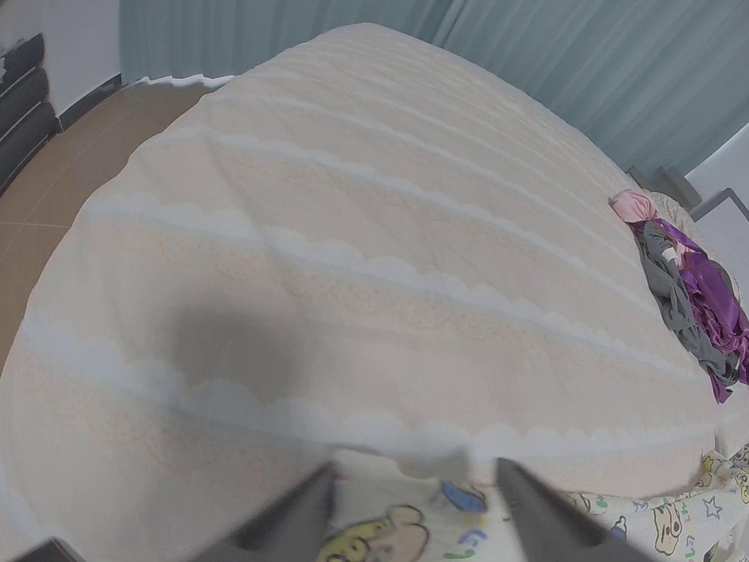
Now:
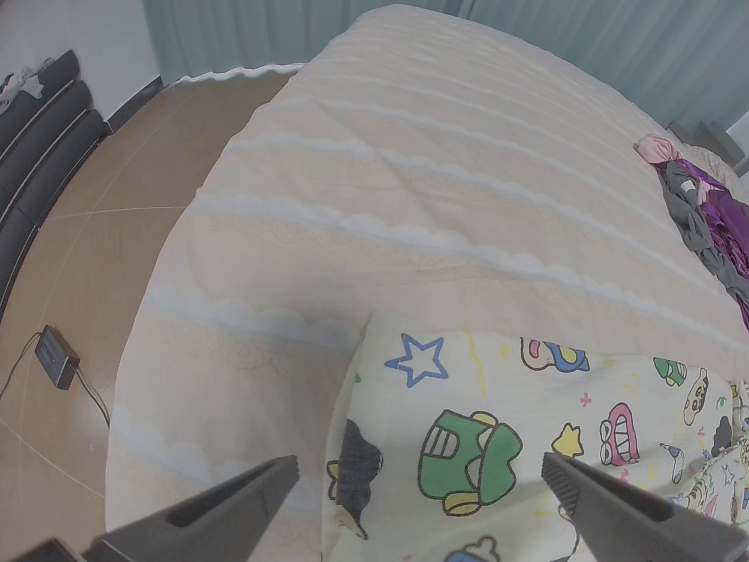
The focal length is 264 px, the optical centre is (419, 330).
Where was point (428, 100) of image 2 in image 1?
[371, 138]
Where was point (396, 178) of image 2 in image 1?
[285, 295]
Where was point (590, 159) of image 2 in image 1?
[574, 228]
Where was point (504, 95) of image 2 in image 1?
[475, 136]
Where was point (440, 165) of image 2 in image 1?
[369, 261]
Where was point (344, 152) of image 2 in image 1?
[210, 238]
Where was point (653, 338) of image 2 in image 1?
[640, 485]
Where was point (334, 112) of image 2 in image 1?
[223, 156]
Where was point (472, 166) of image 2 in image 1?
[422, 260]
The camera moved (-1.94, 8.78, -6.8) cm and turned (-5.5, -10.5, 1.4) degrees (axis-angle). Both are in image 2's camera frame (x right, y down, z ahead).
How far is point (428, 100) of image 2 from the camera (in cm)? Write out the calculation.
In image 1: (371, 138)
Lens distortion: too large to triangulate
Estimated depth ≈ 23.4 cm
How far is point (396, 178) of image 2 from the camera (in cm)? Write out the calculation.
In image 1: (285, 295)
Lens distortion: too large to triangulate
Estimated depth ≈ 17.6 cm
